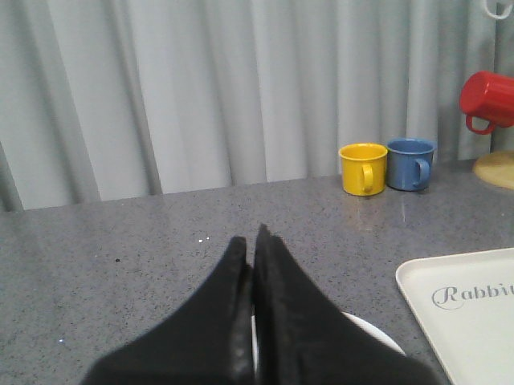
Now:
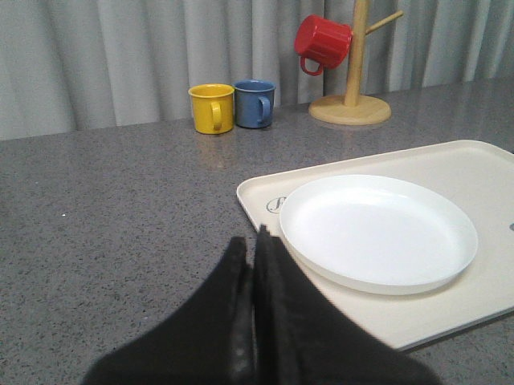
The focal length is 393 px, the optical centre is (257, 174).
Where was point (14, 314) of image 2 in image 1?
out of view
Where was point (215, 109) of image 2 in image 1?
[367, 172]
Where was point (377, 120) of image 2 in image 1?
out of view
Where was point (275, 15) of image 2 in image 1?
[436, 69]
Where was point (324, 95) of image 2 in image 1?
[492, 150]
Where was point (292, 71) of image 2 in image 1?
[452, 124]
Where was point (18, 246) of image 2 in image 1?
hidden
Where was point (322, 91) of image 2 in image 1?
[489, 145]
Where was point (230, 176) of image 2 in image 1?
[385, 250]
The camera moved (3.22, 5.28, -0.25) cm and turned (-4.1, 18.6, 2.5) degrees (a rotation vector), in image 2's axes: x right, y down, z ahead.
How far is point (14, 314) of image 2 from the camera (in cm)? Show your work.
Same point in image 1: out of view, so can't triangulate
Estimated depth ~ 31.7 cm
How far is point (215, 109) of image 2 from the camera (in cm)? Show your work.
Same point in image 1: (367, 172)
Lens distortion: small
With the camera's turn undone = (367, 172) rotated by (4.1, -18.6, -2.5) degrees = (236, 142)
Disparity in y = 142 - 109 = 33 px
Pixels from centre = 142 - 174 = -32 px
Depth = (focal length * move down - pixels from centre * move ahead) / disparity = (393 * 5.28 - (-32) * (-0.25)) / 33 = (2075.04 - 8) / 33 = 2067.04 / 33 = 62.6 cm
